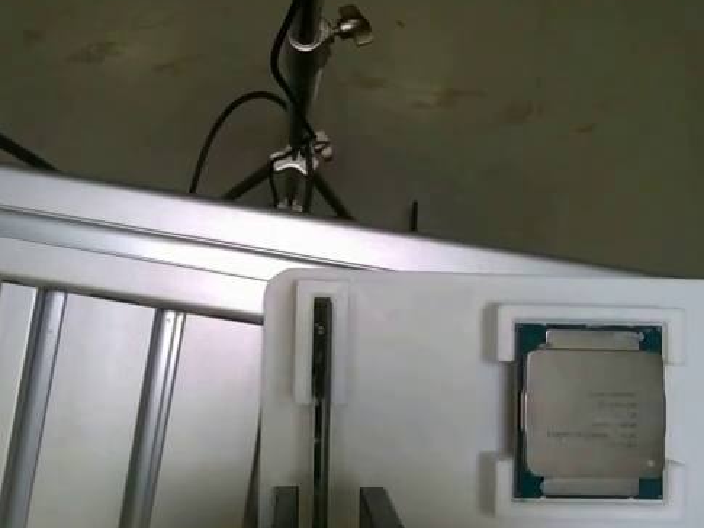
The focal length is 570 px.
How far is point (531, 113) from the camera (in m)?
1.085
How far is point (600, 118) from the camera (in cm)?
109.0
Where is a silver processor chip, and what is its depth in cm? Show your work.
Position in the image: (591, 419)
Opposite edges: (521, 418), (664, 418)
Size in the image = 664 - 521 = 143 px
Real size: about 4.2 cm
Distance from the camera = focal length * real size / size in the image = 570 * 4.2 / 143 = 16.7 cm
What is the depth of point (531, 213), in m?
1.065
